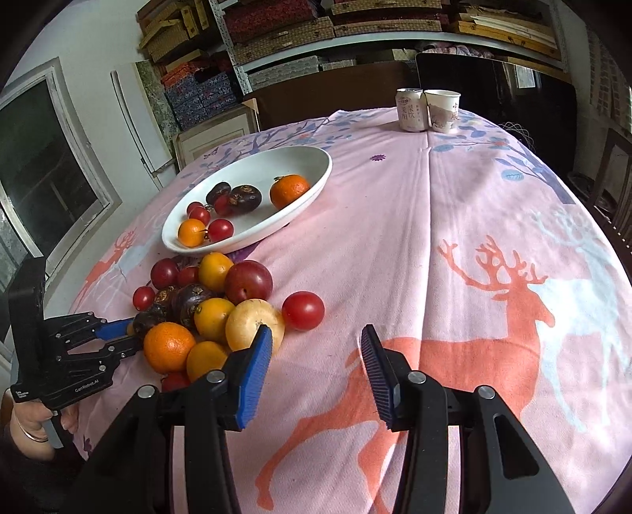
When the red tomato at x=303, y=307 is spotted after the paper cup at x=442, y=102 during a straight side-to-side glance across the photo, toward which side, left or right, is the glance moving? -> left
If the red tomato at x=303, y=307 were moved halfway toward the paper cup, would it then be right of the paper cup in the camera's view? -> no
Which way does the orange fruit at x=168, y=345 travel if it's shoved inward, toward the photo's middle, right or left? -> right
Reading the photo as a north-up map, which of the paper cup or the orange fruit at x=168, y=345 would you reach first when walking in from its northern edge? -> the paper cup
